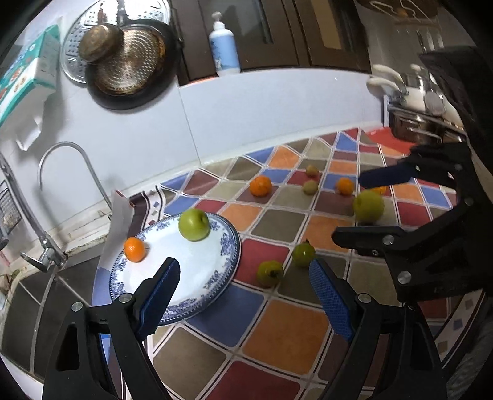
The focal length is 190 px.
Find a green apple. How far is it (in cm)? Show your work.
Location: (193, 225)
Edge pixels: (188, 209), (199, 241)
Span in the image = √((199 − 188)² + (241 − 209)²) = 34 px
Physical span ≈ 5.1 cm
Depth = focal length × physical span ÷ span in the image = 190 × 5.1 ÷ 34 = 28.5 cm
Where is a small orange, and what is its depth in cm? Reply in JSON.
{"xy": [134, 249], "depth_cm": 25.8}
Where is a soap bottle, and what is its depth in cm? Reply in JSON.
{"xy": [223, 48], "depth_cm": 32.6}
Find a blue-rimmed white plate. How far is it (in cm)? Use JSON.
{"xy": [215, 276], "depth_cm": 21.6}
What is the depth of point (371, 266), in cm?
18.6
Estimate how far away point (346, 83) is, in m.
0.452
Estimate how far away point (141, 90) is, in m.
0.292
